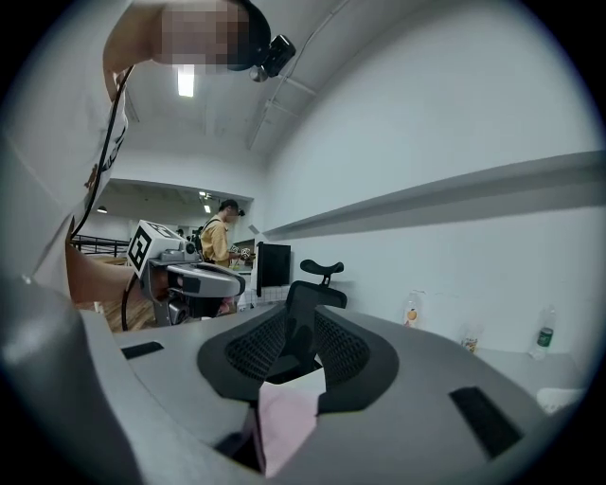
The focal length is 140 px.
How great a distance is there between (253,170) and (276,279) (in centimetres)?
211.3

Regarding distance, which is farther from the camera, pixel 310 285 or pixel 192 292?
pixel 310 285

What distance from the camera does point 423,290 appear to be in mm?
562

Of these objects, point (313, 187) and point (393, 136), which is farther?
point (313, 187)

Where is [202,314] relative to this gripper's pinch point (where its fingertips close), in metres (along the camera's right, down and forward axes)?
(-0.142, 0.065, 0.071)

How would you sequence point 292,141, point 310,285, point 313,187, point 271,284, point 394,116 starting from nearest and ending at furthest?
point 394,116
point 310,285
point 313,187
point 271,284
point 292,141

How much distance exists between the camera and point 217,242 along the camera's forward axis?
119.2 centimetres

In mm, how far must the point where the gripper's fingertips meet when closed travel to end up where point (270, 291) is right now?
1500

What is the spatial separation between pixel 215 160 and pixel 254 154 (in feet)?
2.514

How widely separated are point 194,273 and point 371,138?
3.428 ft

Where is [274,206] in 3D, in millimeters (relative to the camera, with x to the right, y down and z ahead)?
(-375, -469, 2060)

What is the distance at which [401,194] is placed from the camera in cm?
62.4

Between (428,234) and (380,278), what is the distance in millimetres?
372

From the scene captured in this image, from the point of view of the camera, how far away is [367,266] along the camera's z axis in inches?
34.40

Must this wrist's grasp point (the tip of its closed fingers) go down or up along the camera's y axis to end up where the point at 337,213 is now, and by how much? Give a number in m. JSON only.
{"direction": "up", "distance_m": 0.242}

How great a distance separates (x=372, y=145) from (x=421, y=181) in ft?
1.308

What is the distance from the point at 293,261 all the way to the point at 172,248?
157.4 cm

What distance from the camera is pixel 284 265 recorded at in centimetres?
161.5

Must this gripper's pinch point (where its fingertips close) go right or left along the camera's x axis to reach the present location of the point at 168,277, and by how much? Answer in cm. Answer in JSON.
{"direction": "left", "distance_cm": 17.7}

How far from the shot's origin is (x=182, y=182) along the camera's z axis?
186.6 cm

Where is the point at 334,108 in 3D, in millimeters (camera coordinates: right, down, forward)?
(322, -1185, 1025)

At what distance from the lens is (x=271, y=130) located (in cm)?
199.4

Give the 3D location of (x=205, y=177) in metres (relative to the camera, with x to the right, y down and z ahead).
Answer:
(-1.595, -1.026, 2.080)

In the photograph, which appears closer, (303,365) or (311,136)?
(303,365)

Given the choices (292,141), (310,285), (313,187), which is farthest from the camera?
(292,141)

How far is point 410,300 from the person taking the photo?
0.569m

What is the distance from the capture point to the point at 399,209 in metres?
0.721
